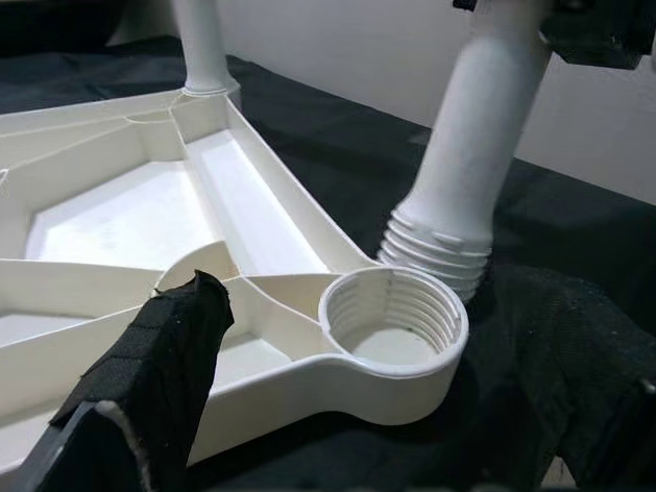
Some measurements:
Point 95,171 vs point 456,88: how much deeper into the scene is the first? I need it in centimetres. No need to be exact.
=> 14 cm
Need the camera-distance difference: point 581,118 minus the empty socket at 394,326. I need it in centimetres. No need to be exact.
=> 17 cm
camera to point 519,293 distance pls
I need it in centimetres. No need to be exact.
=> 9 cm
